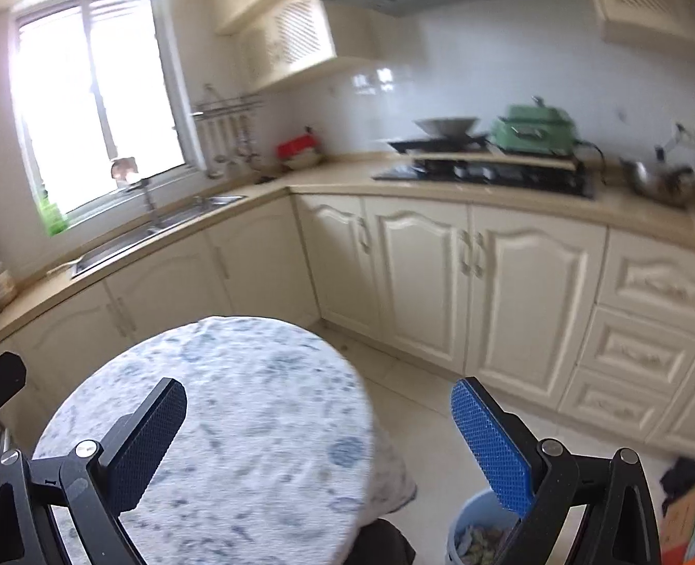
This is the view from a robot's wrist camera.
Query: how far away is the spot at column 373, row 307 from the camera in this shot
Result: 126.3 cm or so.
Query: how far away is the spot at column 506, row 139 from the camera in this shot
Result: 72.1 cm or so.
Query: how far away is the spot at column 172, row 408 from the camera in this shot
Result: 9.0 cm or so.
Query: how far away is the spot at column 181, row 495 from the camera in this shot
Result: 24.9 cm or so.
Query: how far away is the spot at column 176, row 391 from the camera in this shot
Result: 9.4 cm or so.
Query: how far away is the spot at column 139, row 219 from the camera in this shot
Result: 125.0 cm or so.
